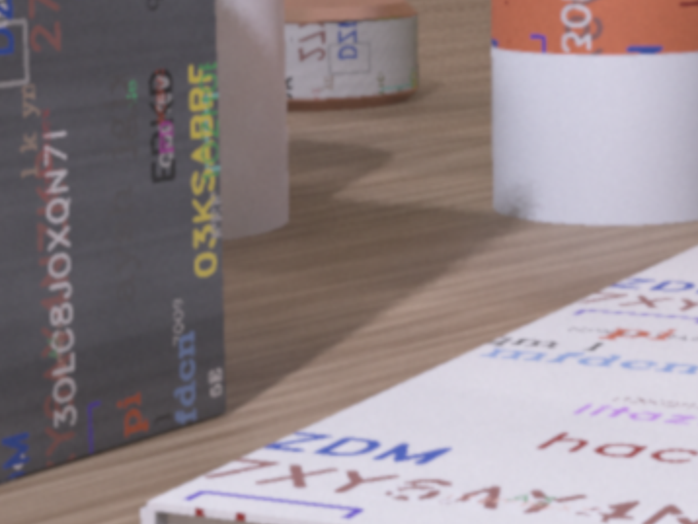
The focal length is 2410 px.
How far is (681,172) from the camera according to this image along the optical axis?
565 millimetres

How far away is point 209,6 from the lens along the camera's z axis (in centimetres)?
36.9

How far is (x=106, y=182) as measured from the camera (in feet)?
1.163

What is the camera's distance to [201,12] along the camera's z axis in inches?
14.49
